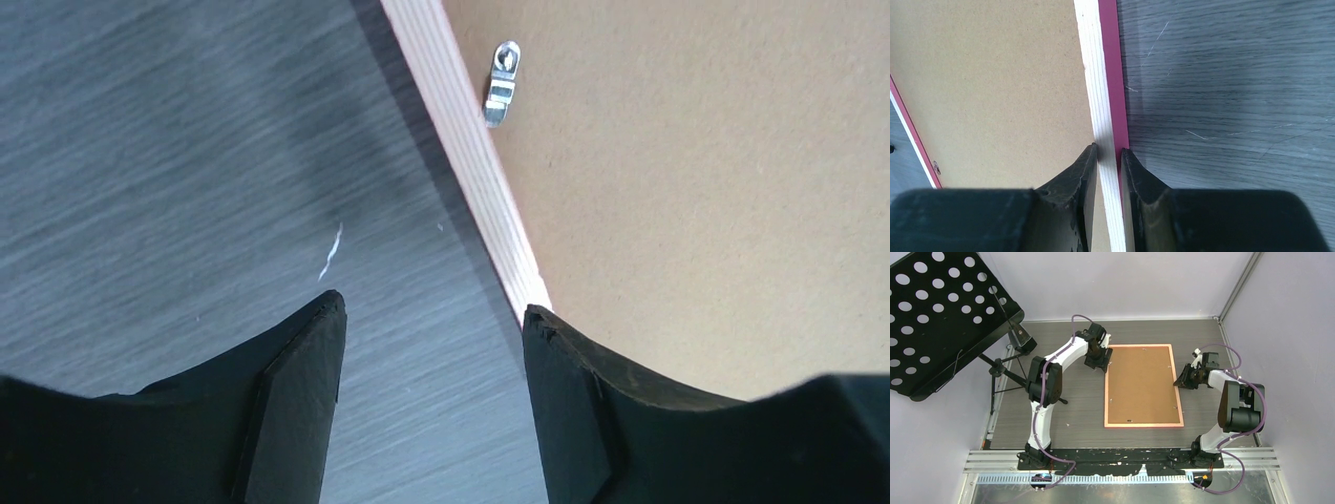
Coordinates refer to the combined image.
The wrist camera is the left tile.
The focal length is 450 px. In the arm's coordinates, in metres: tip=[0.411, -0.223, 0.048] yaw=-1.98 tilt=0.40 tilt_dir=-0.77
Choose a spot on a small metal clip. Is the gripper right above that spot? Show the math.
Small metal clip: pixel (501, 83)
Where the gripper would land: (424, 260)
Error right in the picture ≈ 0.025 m
Error up in the picture ≈ 0.065 m
Picture right, in the arm's axes = (cos(yaw), sin(yaw)) = (cos(-1.98), sin(-1.98)) = (-0.398, -0.917)
Picture up, in the arm's axes = (-sin(yaw), cos(yaw)) = (0.917, -0.398)
Move = error right · picture right + error up · picture up = 0.025 · (-0.398, -0.917) + 0.065 · (0.917, -0.398) = (0.050, -0.049) m
New position = tip + move = (0.411, -0.223) + (0.050, -0.049) = (0.461, -0.272) m
Distance to move = √(0.050² + (-0.049)²) = 0.070 m
Lined up (within 0.02 m)? 0.070 ≥ 0.02, so no
